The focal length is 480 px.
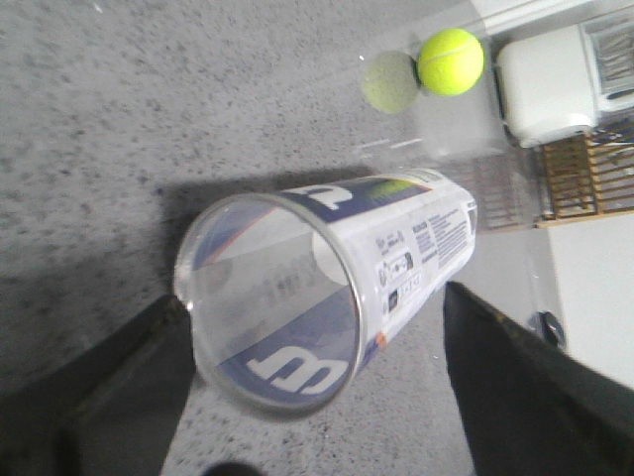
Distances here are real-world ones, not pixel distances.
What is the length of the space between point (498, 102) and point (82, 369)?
96.5 cm

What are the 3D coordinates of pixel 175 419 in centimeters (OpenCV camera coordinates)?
(-3.0, 4.4, 10.5)

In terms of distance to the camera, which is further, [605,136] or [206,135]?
[605,136]

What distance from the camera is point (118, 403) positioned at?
0.08 m

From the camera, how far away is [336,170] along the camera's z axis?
298mm

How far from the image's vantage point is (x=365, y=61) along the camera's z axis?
0.36m

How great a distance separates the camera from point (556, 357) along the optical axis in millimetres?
79

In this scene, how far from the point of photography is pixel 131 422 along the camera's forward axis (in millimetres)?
82

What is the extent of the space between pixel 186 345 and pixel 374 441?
0.709 ft

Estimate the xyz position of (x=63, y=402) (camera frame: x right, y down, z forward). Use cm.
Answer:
(-3.6, 2.7, 7.0)

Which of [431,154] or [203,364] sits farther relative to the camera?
[431,154]

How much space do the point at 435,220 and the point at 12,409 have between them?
0.561 feet

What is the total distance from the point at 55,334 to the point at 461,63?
0.42 meters

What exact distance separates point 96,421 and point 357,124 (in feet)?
0.94

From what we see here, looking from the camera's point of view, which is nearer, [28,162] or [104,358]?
[104,358]

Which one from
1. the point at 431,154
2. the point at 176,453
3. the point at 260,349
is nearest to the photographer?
the point at 176,453

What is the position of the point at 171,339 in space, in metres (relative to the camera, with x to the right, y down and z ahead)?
(-0.030, 0.025, 0.099)

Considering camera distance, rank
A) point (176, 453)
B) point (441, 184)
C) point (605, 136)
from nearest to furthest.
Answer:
1. point (176, 453)
2. point (441, 184)
3. point (605, 136)

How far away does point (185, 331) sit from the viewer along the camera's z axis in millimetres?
107

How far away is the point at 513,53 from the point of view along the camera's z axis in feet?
3.07

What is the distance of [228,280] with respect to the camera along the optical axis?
191 mm

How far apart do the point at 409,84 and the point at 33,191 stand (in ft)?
1.23

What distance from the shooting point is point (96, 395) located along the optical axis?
73mm
